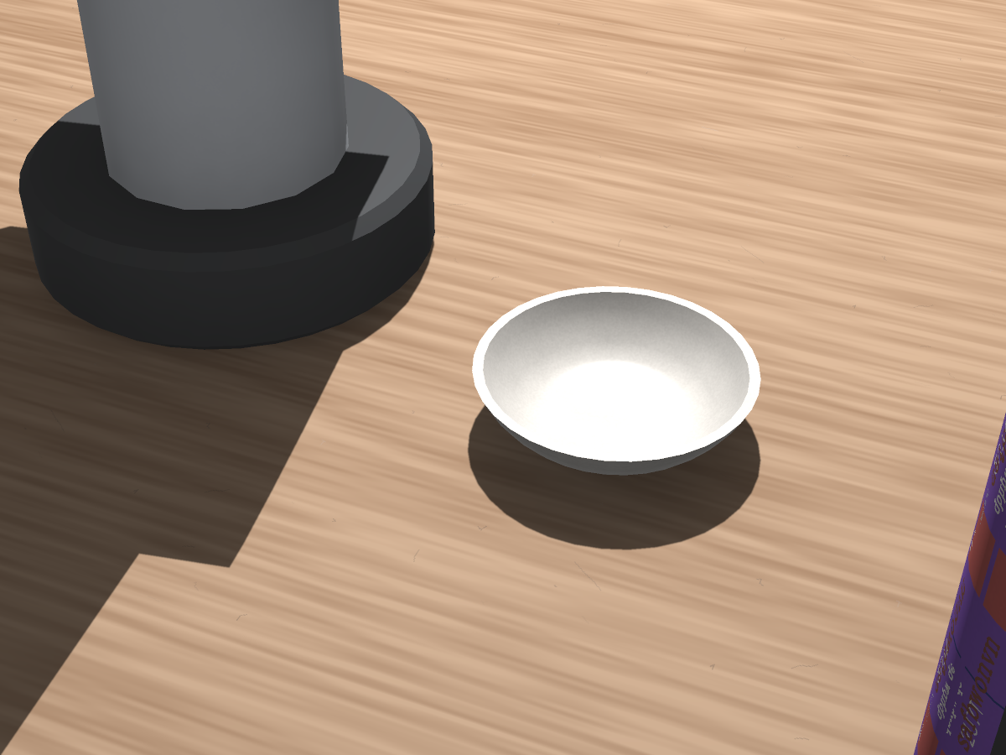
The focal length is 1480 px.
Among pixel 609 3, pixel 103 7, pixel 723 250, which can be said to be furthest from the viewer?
pixel 609 3

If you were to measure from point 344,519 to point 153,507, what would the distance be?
0.170ft

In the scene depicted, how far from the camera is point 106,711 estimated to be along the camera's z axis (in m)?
0.342

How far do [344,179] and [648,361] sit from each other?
0.368ft

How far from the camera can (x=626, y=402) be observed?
426 mm

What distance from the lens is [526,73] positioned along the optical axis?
60.1cm

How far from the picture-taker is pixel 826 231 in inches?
19.95

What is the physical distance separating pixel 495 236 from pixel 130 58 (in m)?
0.138

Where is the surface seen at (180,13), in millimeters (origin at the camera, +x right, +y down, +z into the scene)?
(-90, -101, 412)

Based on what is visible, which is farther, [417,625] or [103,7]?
[103,7]

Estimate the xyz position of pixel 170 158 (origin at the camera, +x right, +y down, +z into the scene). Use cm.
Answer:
(-9.9, -6.5, 44.1)

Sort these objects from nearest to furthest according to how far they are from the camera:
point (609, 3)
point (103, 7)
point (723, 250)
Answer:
point (103, 7) → point (723, 250) → point (609, 3)

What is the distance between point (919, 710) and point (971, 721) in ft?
0.193

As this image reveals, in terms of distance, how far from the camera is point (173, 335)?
1.462 feet

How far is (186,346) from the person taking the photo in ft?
1.469

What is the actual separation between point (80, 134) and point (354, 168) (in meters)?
0.094

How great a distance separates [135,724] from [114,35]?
7.75 inches

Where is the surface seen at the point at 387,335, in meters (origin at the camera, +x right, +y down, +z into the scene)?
(-0.036, -0.013, 0.459)

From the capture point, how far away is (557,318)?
0.440m

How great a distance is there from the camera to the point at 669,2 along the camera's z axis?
656 mm

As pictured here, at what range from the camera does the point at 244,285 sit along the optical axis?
0.435 meters

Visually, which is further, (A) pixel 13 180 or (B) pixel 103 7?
(A) pixel 13 180
